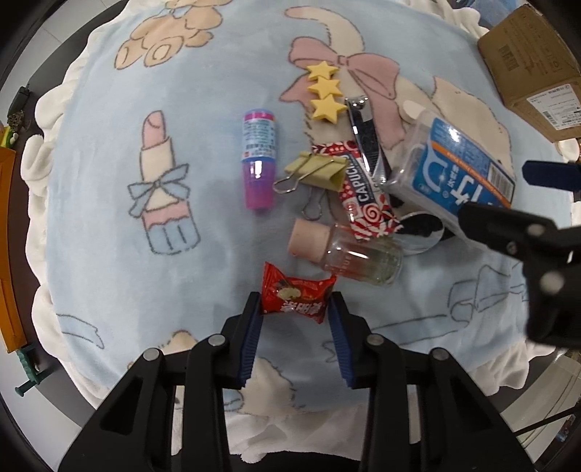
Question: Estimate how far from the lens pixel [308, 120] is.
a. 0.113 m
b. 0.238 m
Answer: a.

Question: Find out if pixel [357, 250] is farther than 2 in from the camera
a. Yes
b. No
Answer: a.

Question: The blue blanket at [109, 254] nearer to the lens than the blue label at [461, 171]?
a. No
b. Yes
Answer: a.

